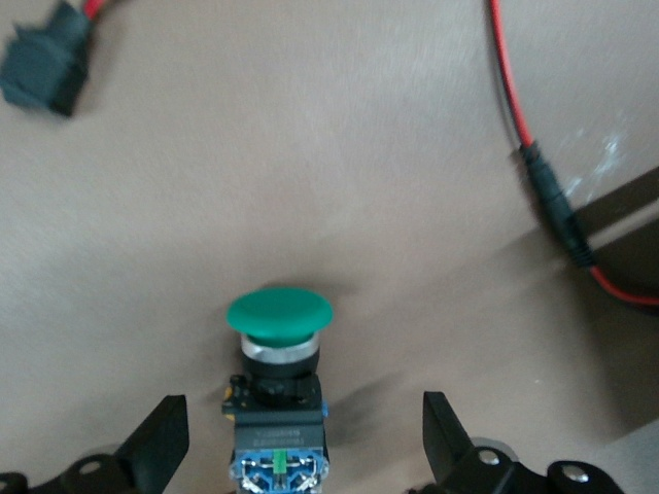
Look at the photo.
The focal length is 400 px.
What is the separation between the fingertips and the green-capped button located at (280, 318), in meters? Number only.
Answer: 0.046
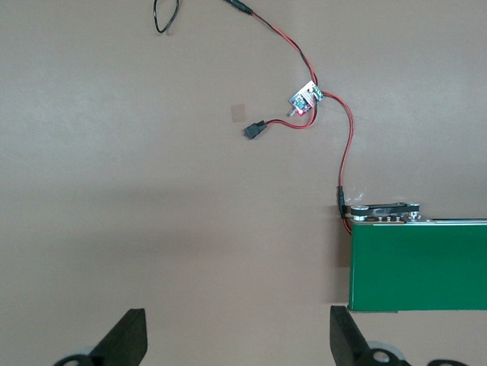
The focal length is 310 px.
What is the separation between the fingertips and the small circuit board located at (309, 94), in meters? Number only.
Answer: 0.439
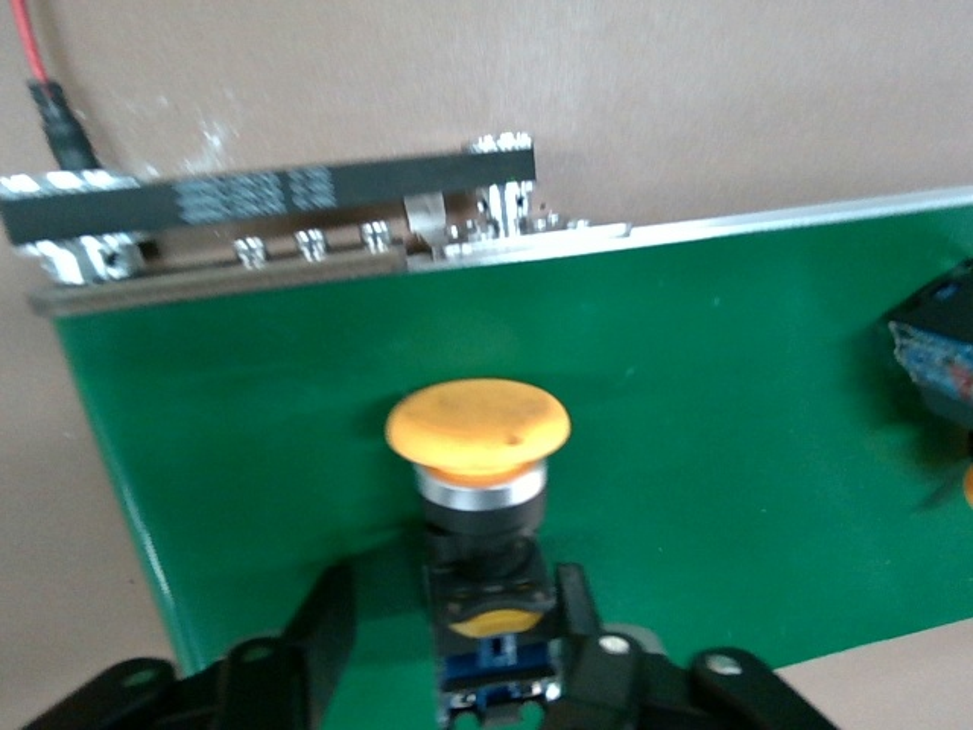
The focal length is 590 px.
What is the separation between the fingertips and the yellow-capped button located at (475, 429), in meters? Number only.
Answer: 0.062
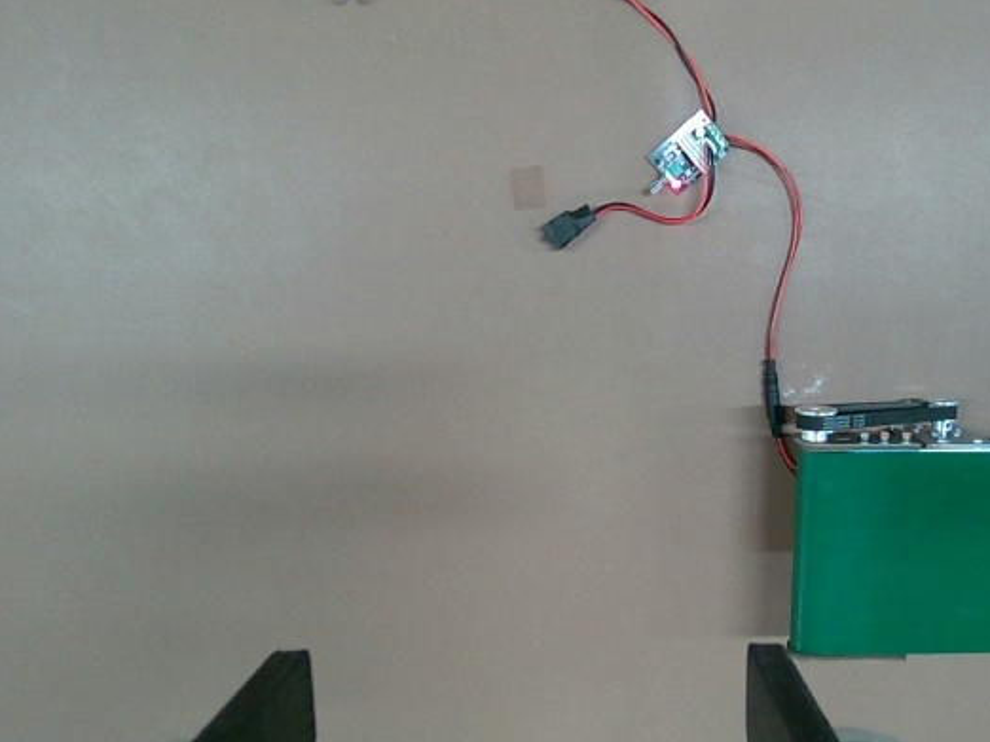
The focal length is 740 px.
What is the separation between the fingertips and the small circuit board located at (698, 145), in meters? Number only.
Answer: 0.437
